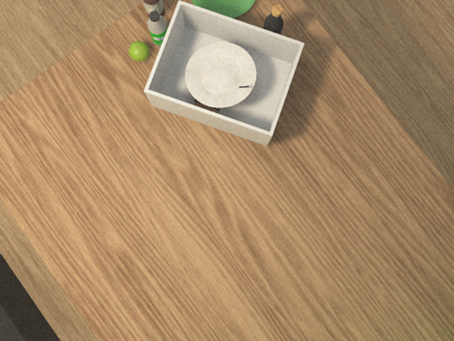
> What's the z-distance of the plate at (220,74) from the camera? Give it in meters. A rough figure will do. Answer in JSON.
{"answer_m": 1.5}
> I want to know how far the spot at (135,262) is from the camera. Give it in meters. A rough figure will do. Answer in JSON.
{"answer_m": 1.6}
> i need the depth for the bottle at (157,28)
Give it in meters. A rough figure will do. Answer in JSON.
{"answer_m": 1.5}
> How far is the bottle at (157,28) away from the spot at (137,1)? Give it in meters. A rough figure will do. Answer in JSON.
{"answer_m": 1.1}
> what is distance of the spot at (220,154) to the camera
Give it in meters. A rough figure will do. Answer in JSON.
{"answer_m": 1.6}
